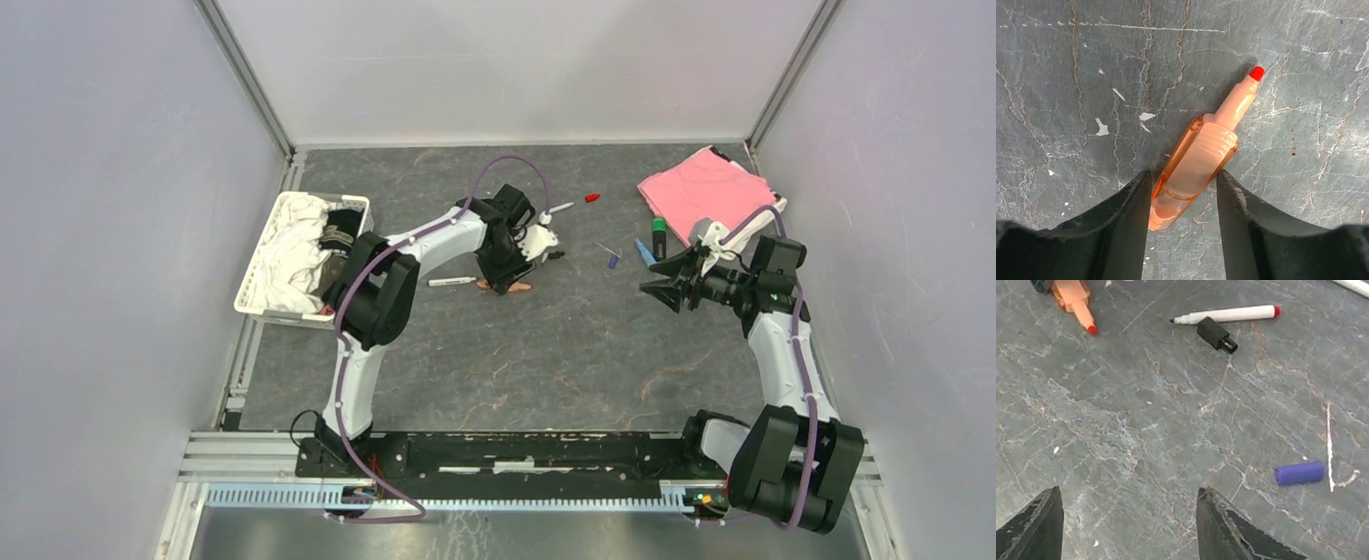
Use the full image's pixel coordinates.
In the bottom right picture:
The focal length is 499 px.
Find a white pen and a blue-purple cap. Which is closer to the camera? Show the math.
White pen: pixel (1225, 315), depth ~ 38.8 cm
Blue-purple cap: pixel (1299, 472), depth ~ 32.4 cm
Depths: 32.4 < 38.8
Answer: blue-purple cap
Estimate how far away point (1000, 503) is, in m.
0.329
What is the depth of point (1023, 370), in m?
0.378
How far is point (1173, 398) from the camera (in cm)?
36.2
